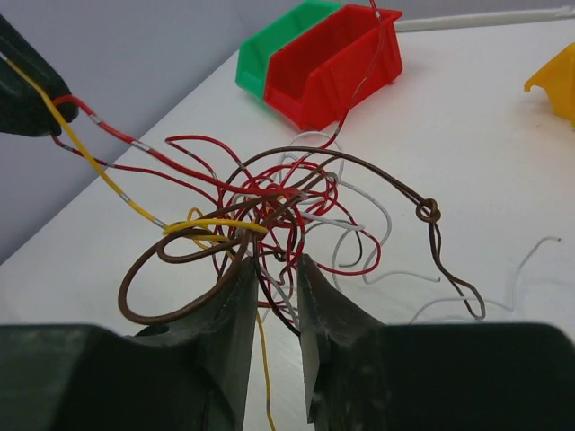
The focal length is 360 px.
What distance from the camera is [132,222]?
1.681ft

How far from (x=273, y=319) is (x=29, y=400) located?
0.956ft

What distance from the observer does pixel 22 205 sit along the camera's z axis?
61.8 centimetres

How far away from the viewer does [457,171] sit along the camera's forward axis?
1.097 feet

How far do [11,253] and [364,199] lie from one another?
63.6 centimetres

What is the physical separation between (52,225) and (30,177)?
3.73 inches

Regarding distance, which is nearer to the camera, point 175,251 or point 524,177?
point 524,177

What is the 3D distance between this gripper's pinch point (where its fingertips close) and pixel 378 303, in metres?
0.16

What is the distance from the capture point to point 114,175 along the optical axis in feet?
2.12

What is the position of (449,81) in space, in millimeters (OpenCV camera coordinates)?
(196, -167, 430)

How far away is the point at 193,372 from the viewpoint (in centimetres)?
6.0

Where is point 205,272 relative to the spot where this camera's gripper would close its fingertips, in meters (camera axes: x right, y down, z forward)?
(-0.086, 0.040, 0.234)

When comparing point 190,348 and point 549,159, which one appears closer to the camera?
point 190,348

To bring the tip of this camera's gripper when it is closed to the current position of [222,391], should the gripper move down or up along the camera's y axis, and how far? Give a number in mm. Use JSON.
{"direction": "down", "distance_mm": 22}

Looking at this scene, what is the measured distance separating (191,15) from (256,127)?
379 millimetres

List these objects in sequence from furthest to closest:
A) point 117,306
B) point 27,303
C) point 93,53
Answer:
point 93,53, point 27,303, point 117,306

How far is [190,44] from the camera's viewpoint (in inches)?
29.79

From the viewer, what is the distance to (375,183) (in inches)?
14.50

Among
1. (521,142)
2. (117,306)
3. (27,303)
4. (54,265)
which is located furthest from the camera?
(54,265)

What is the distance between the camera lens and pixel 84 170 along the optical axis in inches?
26.54

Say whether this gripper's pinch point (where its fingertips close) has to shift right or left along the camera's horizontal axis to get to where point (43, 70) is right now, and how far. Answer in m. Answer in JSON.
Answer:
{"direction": "left", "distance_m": 0.063}

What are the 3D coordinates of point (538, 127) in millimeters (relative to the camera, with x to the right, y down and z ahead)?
(235, -86, 331)

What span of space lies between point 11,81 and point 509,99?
42.2 cm

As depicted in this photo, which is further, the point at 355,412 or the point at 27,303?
the point at 27,303

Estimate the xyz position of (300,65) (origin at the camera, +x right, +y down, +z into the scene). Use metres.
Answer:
(0.016, -0.222, 0.514)

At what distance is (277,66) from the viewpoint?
1.643 feet

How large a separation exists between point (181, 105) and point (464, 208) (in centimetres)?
61.1
